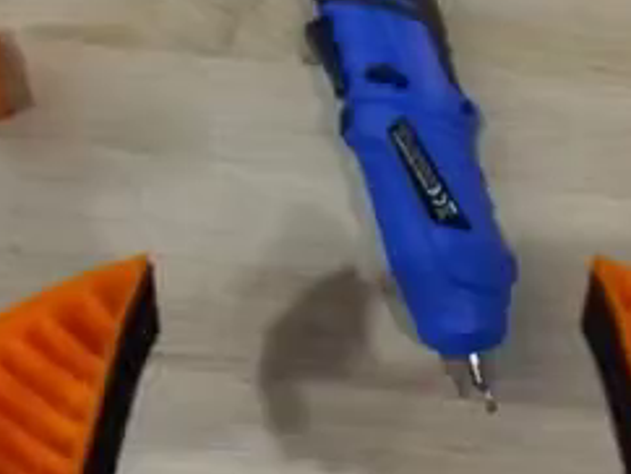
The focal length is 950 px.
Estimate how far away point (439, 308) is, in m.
0.368
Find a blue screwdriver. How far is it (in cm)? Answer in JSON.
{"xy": [376, 35], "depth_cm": 38.1}
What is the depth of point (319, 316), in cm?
40.9
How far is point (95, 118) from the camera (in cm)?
41.9
